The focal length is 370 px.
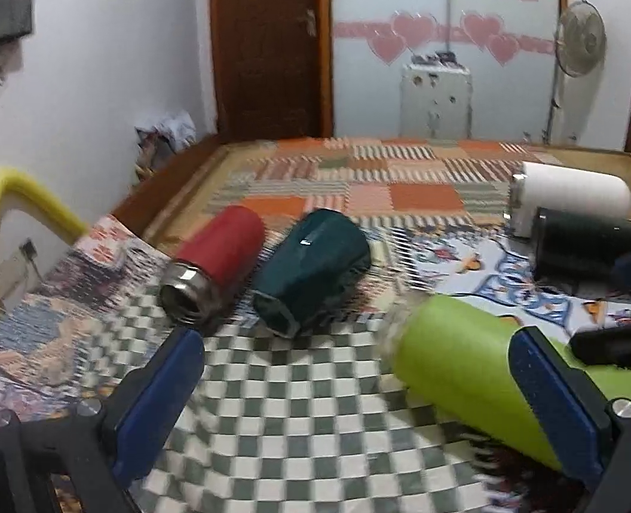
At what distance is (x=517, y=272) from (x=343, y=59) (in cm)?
199.5

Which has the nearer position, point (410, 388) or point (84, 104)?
point (410, 388)

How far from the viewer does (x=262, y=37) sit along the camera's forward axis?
2.37m

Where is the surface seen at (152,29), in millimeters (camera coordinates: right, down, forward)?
(-1006, -1290, 1707)

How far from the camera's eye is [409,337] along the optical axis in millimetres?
190

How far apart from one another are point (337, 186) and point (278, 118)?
195.3 centimetres

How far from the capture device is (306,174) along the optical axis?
1.08 metres

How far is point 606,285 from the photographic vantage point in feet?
0.89

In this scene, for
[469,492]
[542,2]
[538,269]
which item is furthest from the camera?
[542,2]

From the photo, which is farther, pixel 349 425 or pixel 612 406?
pixel 349 425

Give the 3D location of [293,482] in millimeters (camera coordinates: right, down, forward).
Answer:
(-15, 122, 170)

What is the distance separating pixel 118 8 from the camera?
1.32 meters

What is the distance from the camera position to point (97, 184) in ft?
4.67

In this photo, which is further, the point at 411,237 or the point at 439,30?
the point at 439,30

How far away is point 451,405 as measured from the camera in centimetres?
17.7

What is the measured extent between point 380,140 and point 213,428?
51.77 inches

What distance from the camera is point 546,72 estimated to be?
5.824 ft

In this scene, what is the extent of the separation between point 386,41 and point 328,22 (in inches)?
14.27

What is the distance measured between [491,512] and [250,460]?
13.2 cm

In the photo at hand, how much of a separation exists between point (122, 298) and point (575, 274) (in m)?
0.58

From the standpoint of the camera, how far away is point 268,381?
236 millimetres

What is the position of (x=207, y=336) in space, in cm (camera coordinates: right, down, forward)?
(-8.6, 6.4, 27.8)

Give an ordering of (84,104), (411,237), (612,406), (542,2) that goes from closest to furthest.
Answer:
(612,406)
(411,237)
(84,104)
(542,2)
